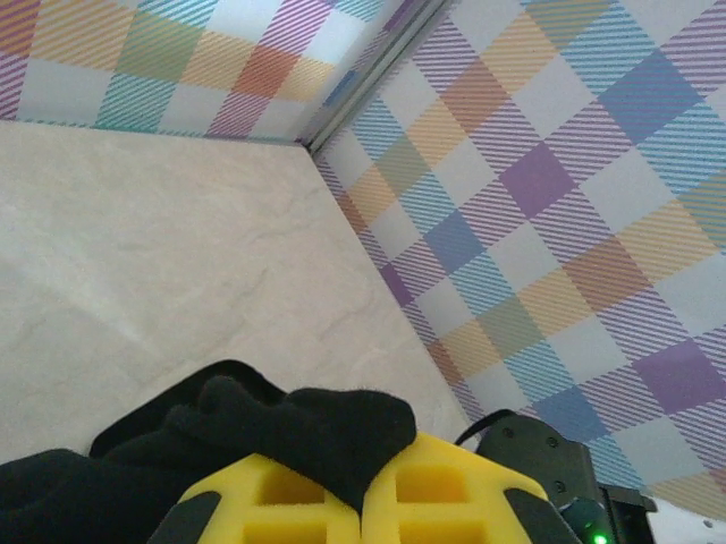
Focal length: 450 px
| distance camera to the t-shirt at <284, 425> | 8 cm |
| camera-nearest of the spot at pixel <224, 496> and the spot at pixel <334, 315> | The spot at pixel <224, 496> |
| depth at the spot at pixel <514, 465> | 25 cm |
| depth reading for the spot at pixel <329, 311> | 67 cm |
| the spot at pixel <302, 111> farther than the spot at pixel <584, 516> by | 58 cm |
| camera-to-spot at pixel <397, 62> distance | 79 cm |
